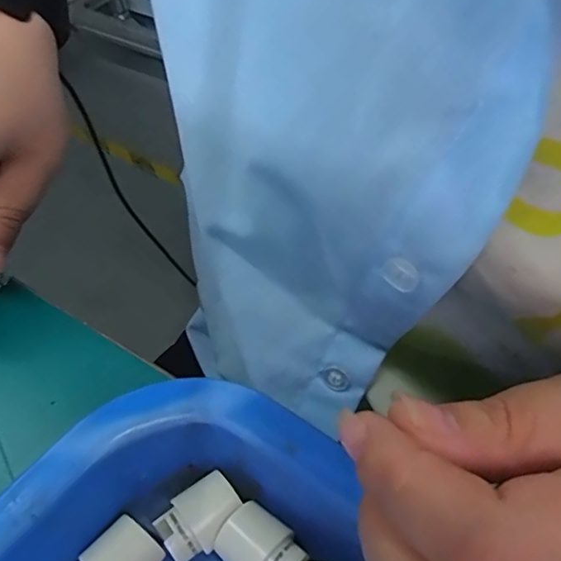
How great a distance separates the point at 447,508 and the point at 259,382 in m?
0.14

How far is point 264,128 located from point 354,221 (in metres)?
0.04

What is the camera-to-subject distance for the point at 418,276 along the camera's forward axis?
0.14 metres

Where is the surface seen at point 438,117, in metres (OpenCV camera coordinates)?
(0.037, -0.038, 0.118)

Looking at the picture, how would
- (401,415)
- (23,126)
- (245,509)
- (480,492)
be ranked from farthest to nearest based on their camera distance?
(23,126) > (245,509) > (401,415) > (480,492)

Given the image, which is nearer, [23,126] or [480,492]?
[480,492]

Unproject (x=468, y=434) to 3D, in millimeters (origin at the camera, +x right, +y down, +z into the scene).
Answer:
(41, 34, 110)

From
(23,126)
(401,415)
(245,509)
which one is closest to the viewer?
(401,415)

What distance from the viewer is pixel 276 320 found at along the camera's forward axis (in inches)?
8.33

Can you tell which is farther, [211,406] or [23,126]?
[23,126]

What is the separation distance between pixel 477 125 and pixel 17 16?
21.2 centimetres

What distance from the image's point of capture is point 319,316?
20.6 centimetres

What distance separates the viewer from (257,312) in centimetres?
21.3

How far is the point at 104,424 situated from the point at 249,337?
0.221 ft

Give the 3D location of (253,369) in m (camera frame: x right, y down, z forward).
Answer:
(-0.011, 0.039, 0.224)

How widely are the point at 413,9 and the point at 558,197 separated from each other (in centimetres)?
5.4

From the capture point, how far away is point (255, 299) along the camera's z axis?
8.31 inches

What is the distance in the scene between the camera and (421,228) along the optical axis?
0.435 ft

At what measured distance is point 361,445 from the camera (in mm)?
110

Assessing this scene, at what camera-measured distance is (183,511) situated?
17.5 centimetres

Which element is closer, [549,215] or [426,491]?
[426,491]

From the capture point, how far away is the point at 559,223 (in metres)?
0.12
